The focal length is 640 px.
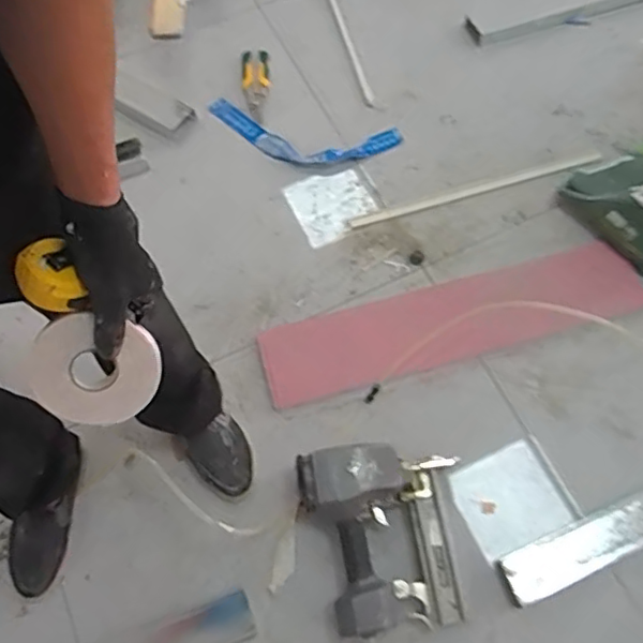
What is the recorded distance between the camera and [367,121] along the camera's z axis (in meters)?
1.30

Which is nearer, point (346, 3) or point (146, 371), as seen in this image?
point (146, 371)

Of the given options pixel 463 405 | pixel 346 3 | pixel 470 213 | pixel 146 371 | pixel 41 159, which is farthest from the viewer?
pixel 346 3

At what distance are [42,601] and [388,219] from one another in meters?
0.86

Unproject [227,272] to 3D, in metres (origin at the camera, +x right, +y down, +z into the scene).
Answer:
(-0.176, -0.091, 1.202)

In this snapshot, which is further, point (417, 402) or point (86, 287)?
point (417, 402)

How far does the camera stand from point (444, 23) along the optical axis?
4.640ft

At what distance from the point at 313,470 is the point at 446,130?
740 mm

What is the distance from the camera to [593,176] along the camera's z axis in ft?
3.81

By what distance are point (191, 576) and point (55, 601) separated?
20.7 centimetres

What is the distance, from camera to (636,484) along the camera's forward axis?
37.01 inches

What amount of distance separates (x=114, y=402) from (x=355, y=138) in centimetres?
87.8

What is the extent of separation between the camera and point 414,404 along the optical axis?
107.2 centimetres

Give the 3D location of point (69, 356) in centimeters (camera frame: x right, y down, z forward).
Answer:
(-21.9, 3.0, 55.8)

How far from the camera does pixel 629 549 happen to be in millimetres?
912

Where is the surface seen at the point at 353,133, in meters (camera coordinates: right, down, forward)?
(0.064, -0.380, 1.296)

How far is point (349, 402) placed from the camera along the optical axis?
1.08 m

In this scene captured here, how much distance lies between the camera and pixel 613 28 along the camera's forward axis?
1.29 m

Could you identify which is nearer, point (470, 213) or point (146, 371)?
point (146, 371)

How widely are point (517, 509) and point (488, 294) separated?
0.38m

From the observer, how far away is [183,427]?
1.01 metres

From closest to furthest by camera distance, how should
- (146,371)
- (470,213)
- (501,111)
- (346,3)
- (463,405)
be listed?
(146,371)
(463,405)
(470,213)
(501,111)
(346,3)

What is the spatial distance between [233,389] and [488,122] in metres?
0.74
